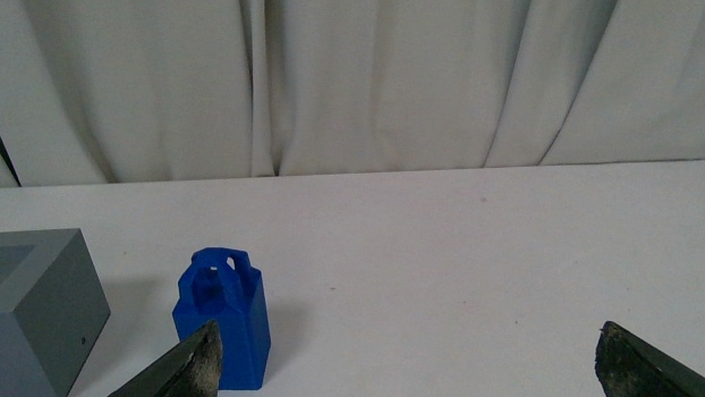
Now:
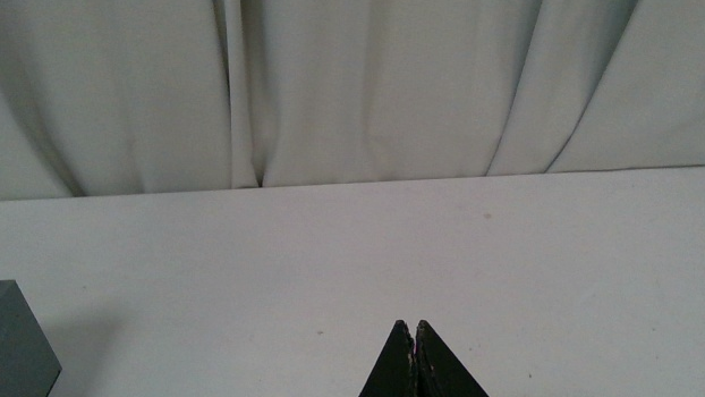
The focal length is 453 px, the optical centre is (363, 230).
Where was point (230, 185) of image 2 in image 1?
[250, 174]
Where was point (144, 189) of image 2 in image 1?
[172, 177]
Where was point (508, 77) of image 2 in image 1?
[501, 75]
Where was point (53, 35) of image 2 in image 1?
[102, 37]
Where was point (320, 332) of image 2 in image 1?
[332, 289]
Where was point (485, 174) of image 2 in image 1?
[482, 165]
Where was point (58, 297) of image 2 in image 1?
[102, 261]
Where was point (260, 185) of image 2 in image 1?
[276, 174]
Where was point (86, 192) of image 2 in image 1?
[120, 179]
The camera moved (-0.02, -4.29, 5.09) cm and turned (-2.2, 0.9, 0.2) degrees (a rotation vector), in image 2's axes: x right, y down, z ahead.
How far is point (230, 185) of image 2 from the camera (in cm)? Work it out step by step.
Match in image 1: (250, 174)
Lens distortion: small
Without the rotation = (250, 174) rotated by (2.2, -0.9, -0.2) degrees = (242, 156)
Shift in y = 156 - 185 = -29 px
Pixels from centre = 156 - 230 = -74 px
Depth = (focal length × move down - pixels from centre × move ahead) / shift = (453 × (-4.29) - (-74) × 5.09) / (-29) = (-1943.37 - (-376.66)) / (-29) = -1566.71 / (-29) = 54.0 cm
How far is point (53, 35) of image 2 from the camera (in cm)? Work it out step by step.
Match in image 1: (102, 37)
Lens distortion: small
Without the rotation = (102, 37) rotated by (2.2, -0.9, -0.2) degrees = (87, 15)
Shift in x = 87 - 53 = 34 px
Pixels from centre = 87 - 363 = -276 px
Depth = (focal length × move right - pixels from centre × move ahead) / shift = (453 × (-0.02) - (-276) × 5.09) / 34 = (-9.06 - (-1404.84)) / 34 = 1395.78 / 34 = 41.1 cm
